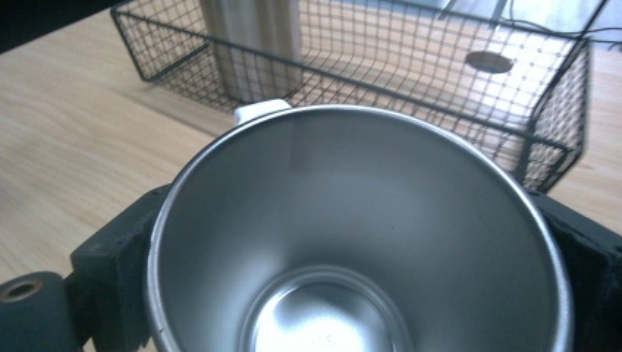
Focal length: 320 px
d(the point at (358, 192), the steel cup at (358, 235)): 0.6 inches
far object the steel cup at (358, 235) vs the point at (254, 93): The point at (254, 93)
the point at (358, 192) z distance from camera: 3.9 inches
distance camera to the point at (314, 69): 8.1 inches
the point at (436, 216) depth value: 3.6 inches
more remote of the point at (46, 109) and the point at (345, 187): The point at (46, 109)
